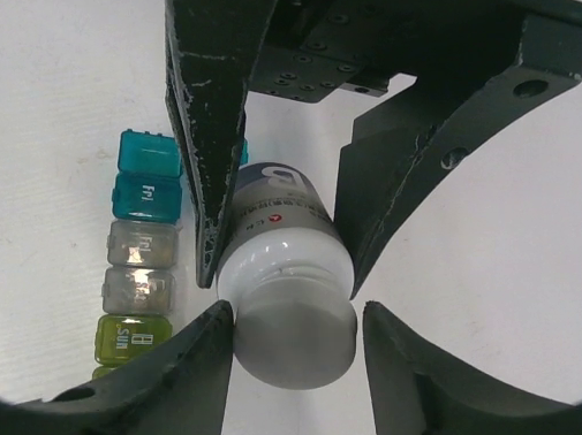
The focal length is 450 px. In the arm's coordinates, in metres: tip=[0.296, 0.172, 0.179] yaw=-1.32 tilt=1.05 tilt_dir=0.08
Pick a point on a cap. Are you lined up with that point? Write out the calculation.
Cap: at (295, 322)
Spot straight below the gripper: (299, 310)
Error right in the image ≈ -0.005 m
Error up in the image ≈ -0.005 m
Image right, in the arm's axes = (cos(yaw), sin(yaw)) = (cos(-1.32), sin(-1.32)) = (0.248, -0.969)
Image up, in the arm's axes = (-sin(yaw), cos(yaw)) = (0.969, 0.248)
Move = error right × image right + error up × image up = -0.005 × (0.248, -0.969) + (-0.005) × (0.969, 0.248) = (-0.006, 0.004) m
Target = tip + move = (0.296, 0.172) + (-0.006, 0.004) = (0.290, 0.176) m
Length of the move = √((-0.006)² + 0.004²) = 0.007 m
Lined up (within 0.02 m)? 0.007 < 0.02, so yes
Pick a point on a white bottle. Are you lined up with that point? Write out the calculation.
White bottle: at (285, 274)
Spot straight below the gripper: (299, 310)
Error right in the image ≈ -0.006 m
Error up in the image ≈ 0.011 m
Image right, in the arm's axes = (cos(yaw), sin(yaw)) = (cos(-1.32), sin(-1.32)) = (0.248, -0.969)
Image up, in the arm's axes = (-sin(yaw), cos(yaw)) = (0.969, 0.248)
Move = error right × image right + error up × image up = -0.006 × (0.248, -0.969) + 0.011 × (0.969, 0.248) = (0.009, 0.009) m
Target = tip + move = (0.296, 0.172) + (0.009, 0.009) = (0.305, 0.181) m
Length of the move = √(0.009² + 0.009²) = 0.013 m
Lined up (within 0.02 m)? 0.013 < 0.02, so yes
